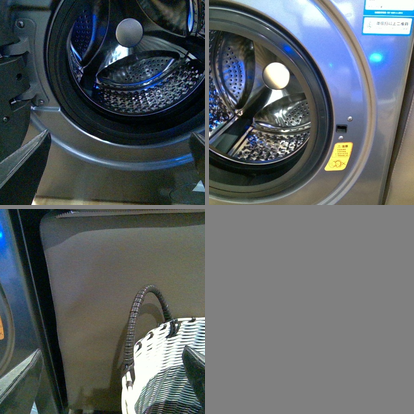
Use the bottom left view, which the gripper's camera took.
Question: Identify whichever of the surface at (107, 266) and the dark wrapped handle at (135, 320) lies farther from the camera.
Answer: The farther one is the surface at (107, 266).

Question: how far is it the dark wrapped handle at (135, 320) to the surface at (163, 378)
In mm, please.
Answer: Estimated: 221mm.

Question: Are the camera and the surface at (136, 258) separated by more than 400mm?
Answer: nope

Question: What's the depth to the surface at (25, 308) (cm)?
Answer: 29.2cm from the camera.

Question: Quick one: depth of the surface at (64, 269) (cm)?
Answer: Looks like 28.0cm.

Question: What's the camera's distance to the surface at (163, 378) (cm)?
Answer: Looks like 35.5cm.

